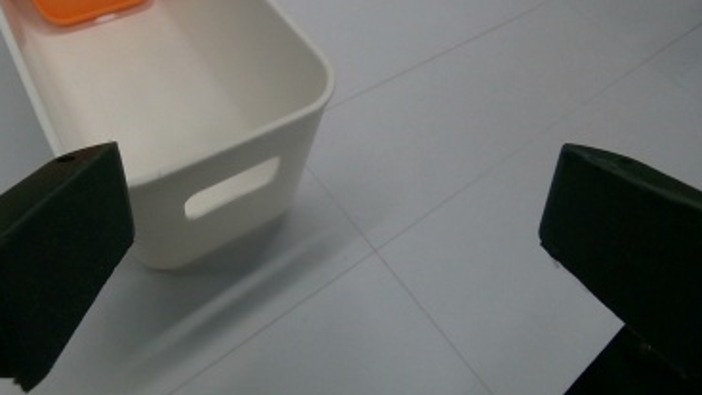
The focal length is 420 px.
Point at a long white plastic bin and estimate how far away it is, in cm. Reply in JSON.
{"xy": [189, 79], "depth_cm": 26.5}
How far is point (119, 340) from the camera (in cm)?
18.6
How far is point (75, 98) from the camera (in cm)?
24.6
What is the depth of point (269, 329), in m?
0.197
